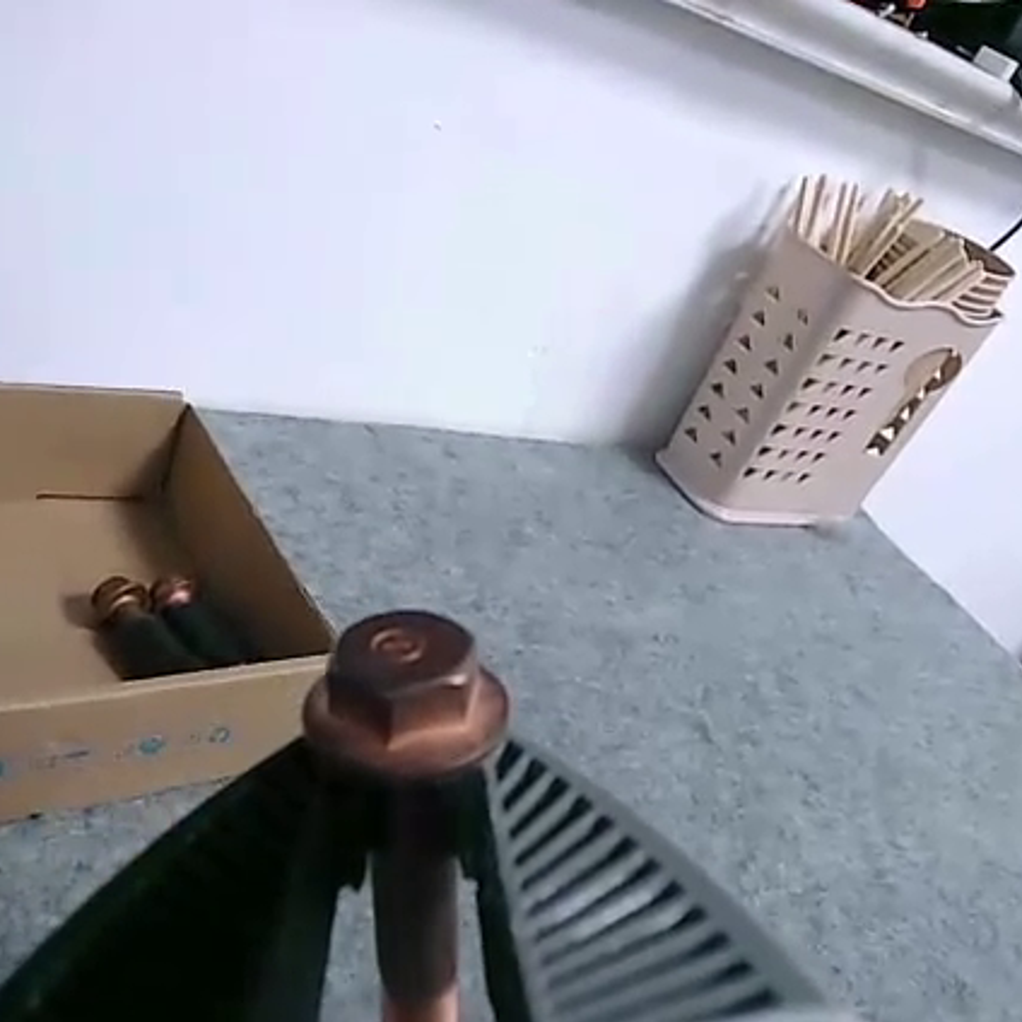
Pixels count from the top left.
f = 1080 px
Q: What depth would a depth sensor at the camera report for the perforated cream holder at pixel (x=840, y=374)?
A: Around 58.4 cm.
Q: How much length does the perforated cream holder at pixel (x=840, y=374) have?
A: Roughly 19.3 cm at its longest.
